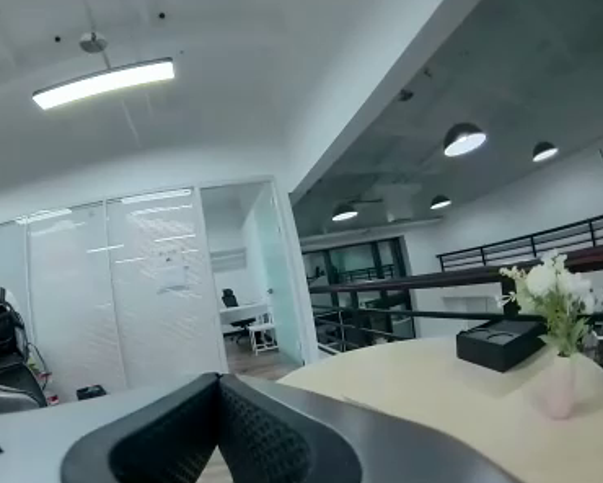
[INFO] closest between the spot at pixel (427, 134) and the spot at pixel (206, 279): the spot at pixel (206, 279)
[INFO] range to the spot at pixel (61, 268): 1.86 m
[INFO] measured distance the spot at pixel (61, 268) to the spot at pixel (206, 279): 1.72 m
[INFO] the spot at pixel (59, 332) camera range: 1.72 m
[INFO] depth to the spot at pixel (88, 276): 1.98 m
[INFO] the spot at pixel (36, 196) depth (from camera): 1.83 m
